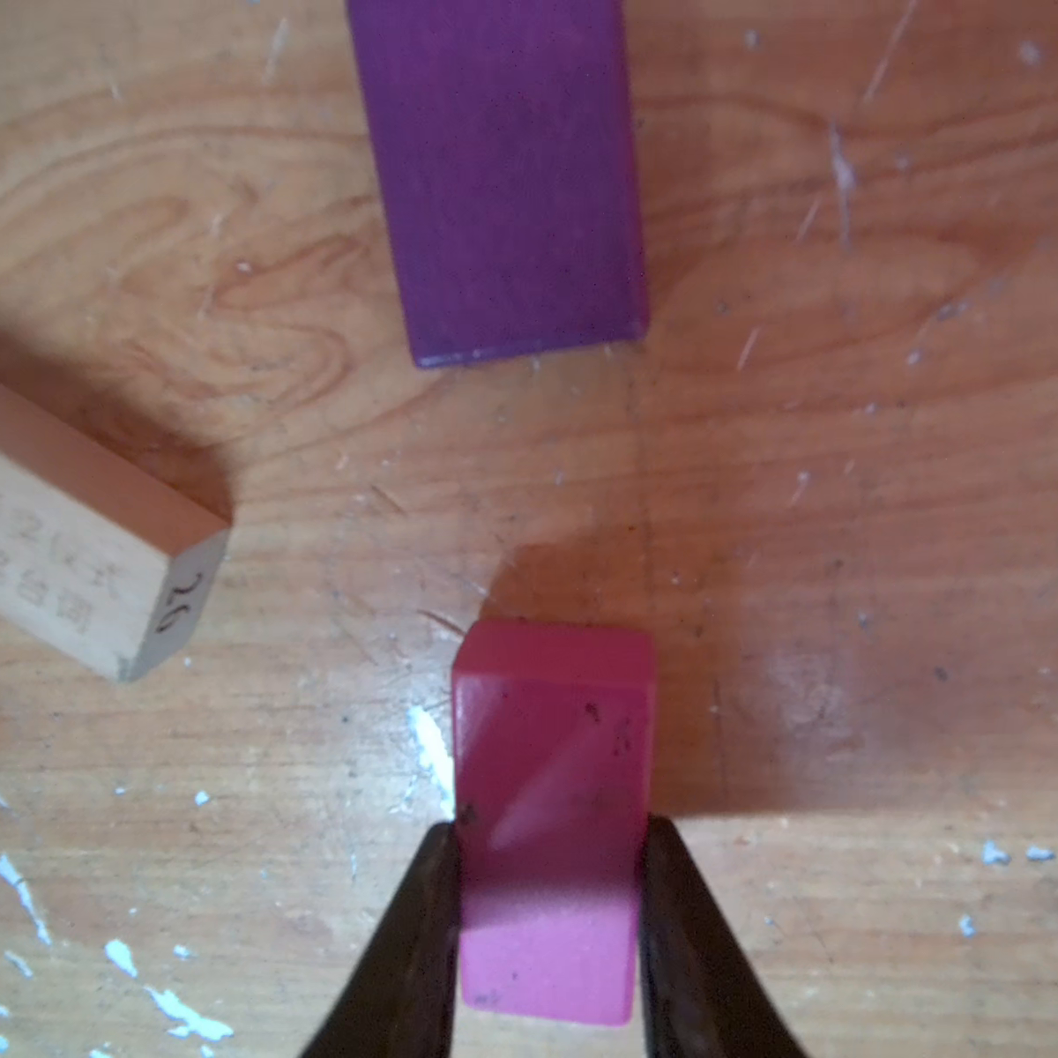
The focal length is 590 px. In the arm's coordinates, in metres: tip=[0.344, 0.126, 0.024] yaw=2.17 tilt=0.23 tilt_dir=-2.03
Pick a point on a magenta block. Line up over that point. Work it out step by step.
Magenta block: at (549, 685)
Where the gripper would land: (556, 853)
Gap right in the picture ≈ 0.000 m
Gap up in the picture ≈ 0.033 m
Picture right, in the arm's axes = (cos(yaw), sin(yaw)) = (cos(2.17), sin(2.17)) = (-0.564, 0.826)
Picture up, in the arm's axes = (-sin(yaw), cos(yaw)) = (-0.826, -0.564)
Move = gap right · picture right + gap up · picture up = 0.000 · (-0.564, 0.826) + 0.033 · (-0.826, -0.564) = (-0.027, -0.019) m
Goal = tip + move = (0.344, 0.126) + (-0.027, -0.019) = (0.317, 0.107) m
Distance to move = √((-0.027)² + (-0.019)²) = 0.033 m
Lined up before the move (within 0.02 m)? 0.033 ≥ 0.02, so no
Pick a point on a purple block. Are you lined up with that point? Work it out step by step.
Purple block: at (496, 82)
Where the gripper would land: (556, 853)
Gap right in the picture ≈ -0.007 m
Gap up in the picture ≈ 0.099 m
Picture right, in the arm's axes = (cos(yaw), sin(yaw)) = (cos(2.17), sin(2.17)) = (-0.564, 0.826)
Picture up, in the arm's axes = (-sin(yaw), cos(yaw)) = (-0.826, -0.564)
Move = gap right · picture right + gap up · picture up = -0.007 · (-0.564, 0.826) + 0.099 · (-0.826, -0.564) = (-0.078, -0.062) m
Goal = tip + move = (0.344, 0.126) + (-0.078, -0.062) = (0.266, 0.064) m
Distance to move = √((-0.078)² + (-0.062)²) = 0.100 m
Lined up (within 0.02 m)? 0.100 ≥ 0.02, so no
